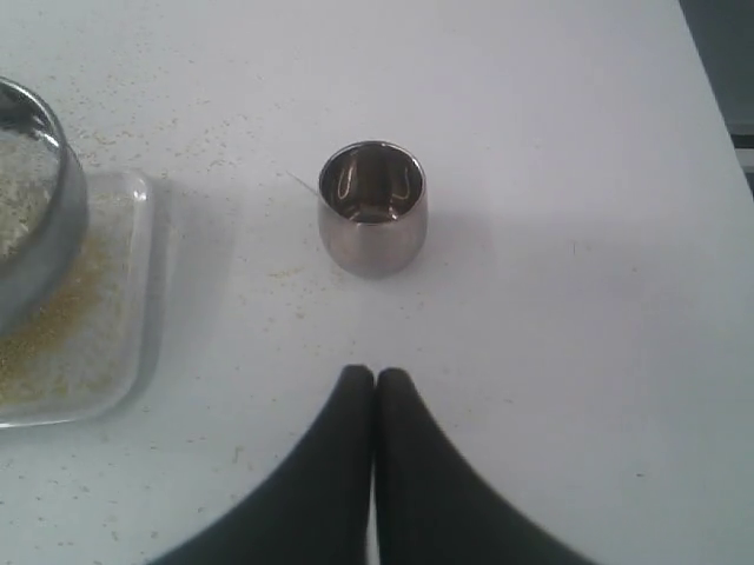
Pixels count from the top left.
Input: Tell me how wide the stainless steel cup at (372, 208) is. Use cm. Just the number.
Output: 6.8
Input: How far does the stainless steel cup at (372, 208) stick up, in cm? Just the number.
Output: 7.7
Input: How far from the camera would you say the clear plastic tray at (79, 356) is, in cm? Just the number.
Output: 39.1
